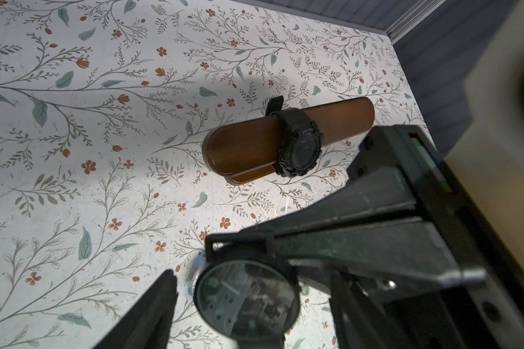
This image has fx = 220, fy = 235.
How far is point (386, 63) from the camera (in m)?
0.647
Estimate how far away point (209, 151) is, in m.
0.187
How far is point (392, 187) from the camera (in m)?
0.094
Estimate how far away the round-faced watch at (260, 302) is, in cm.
8.2
